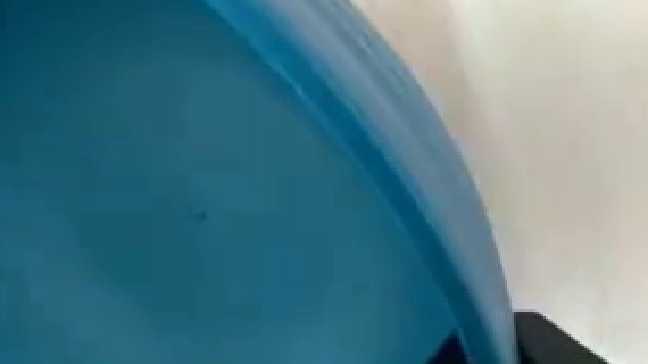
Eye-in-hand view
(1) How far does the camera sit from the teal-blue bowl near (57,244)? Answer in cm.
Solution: Looks like 14.1 centimetres.
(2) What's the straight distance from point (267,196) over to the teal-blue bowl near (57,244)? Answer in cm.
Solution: Around 4.1 centimetres.
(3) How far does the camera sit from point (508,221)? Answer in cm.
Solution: It's roughly 17.9 centimetres from the lens.
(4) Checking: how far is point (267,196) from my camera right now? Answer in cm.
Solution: I'd estimate 12.8 centimetres.
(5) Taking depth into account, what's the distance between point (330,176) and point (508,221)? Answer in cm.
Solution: I get 7.4 centimetres.
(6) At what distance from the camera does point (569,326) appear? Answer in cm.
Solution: 17.6 centimetres or so.
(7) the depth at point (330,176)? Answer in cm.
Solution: Its depth is about 12.1 centimetres.
